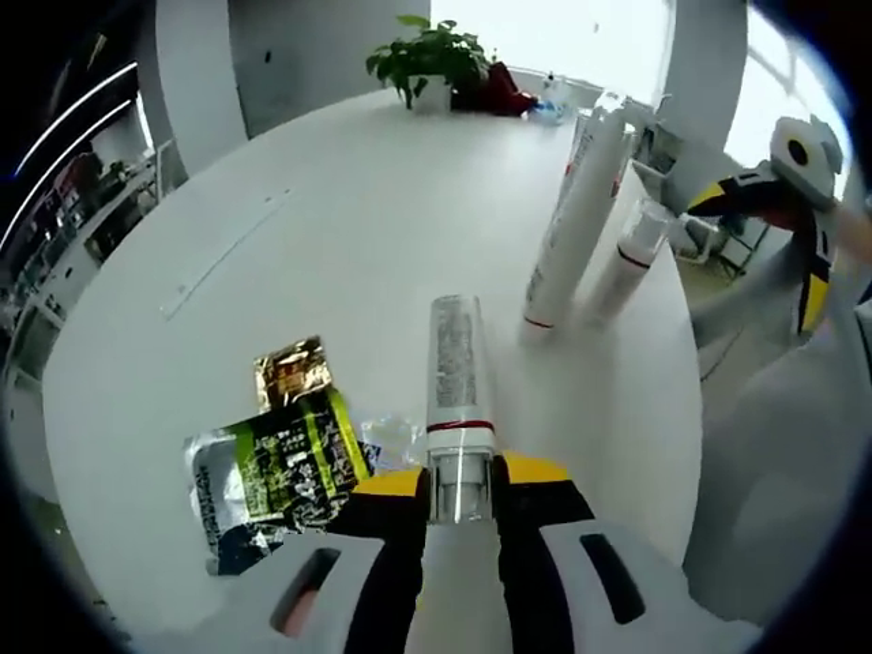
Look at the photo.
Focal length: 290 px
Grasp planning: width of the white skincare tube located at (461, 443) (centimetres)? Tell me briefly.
About 3cm, judging by the image.

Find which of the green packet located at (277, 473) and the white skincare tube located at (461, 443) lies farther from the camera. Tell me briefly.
The green packet, by depth.

